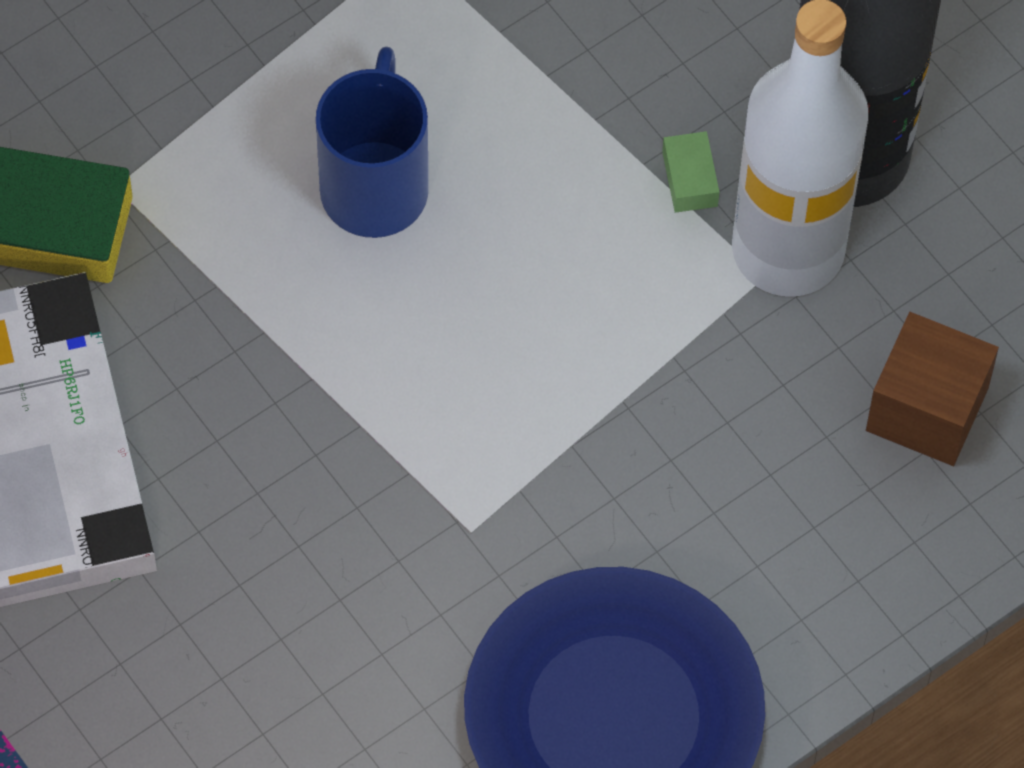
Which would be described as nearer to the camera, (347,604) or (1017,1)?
(347,604)

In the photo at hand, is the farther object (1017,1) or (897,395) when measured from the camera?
(1017,1)

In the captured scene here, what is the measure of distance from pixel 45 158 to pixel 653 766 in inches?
22.67

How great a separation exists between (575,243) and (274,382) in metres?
0.223

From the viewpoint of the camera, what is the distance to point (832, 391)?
301.4cm

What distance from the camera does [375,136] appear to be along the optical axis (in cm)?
307.4

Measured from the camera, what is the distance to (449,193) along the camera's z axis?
120.90 inches

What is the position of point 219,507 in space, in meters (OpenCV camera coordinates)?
(-0.190, 0.080, 2.974)

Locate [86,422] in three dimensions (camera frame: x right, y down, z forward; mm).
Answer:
(-276, 25, 2966)

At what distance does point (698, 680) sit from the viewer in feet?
9.579

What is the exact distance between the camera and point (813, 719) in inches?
114.79

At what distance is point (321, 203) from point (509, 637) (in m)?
0.342

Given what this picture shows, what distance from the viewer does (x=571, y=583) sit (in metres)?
2.934

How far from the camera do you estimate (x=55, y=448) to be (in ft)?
9.704

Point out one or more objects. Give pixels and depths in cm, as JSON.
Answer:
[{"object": "mug", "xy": [373, 150], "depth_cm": 308.0}]

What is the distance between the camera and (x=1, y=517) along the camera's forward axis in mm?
2937

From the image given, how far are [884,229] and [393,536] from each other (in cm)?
39.6
